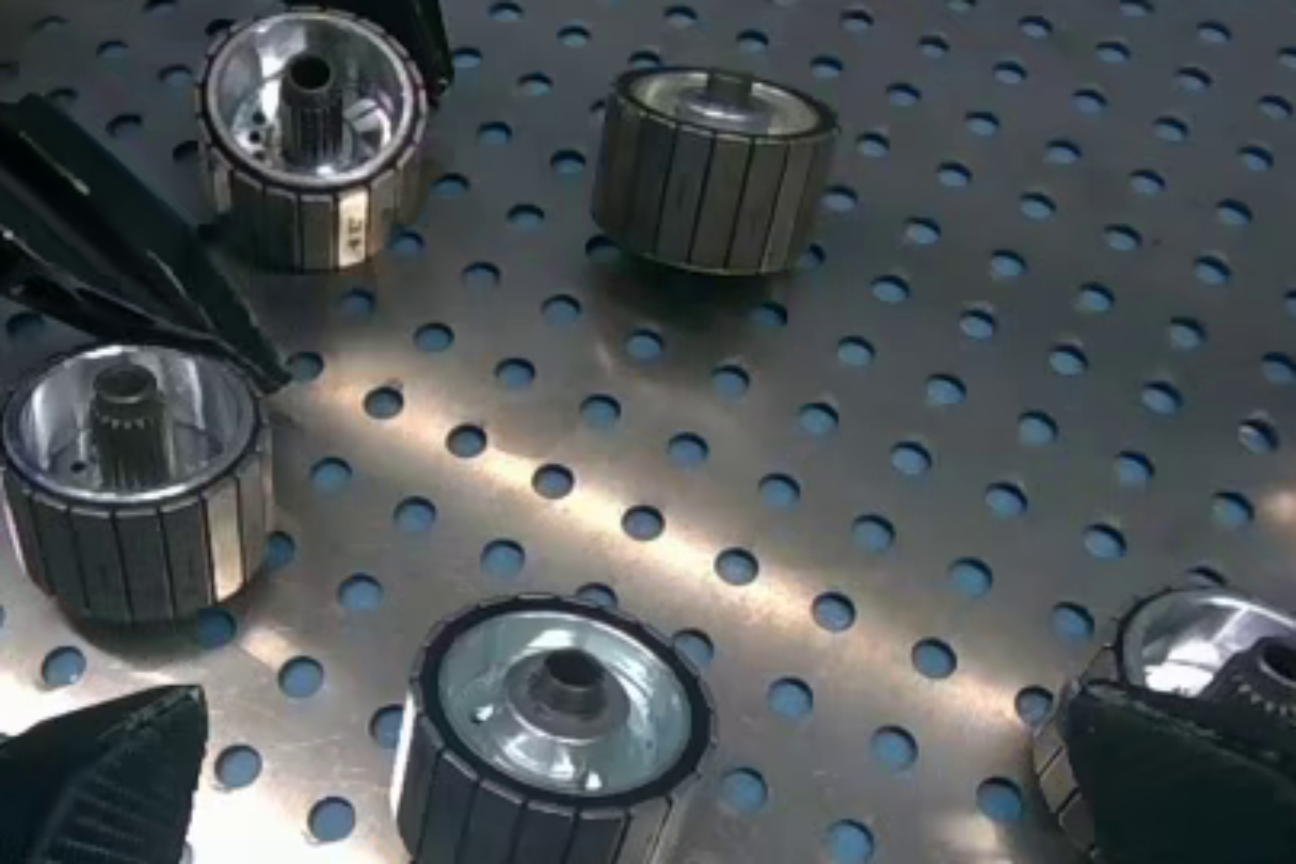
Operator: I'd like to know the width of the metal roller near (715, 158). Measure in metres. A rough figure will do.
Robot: 0.04 m
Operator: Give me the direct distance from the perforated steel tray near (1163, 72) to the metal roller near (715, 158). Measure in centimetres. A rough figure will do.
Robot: 14 cm
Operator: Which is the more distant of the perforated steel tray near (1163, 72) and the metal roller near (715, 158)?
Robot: The perforated steel tray
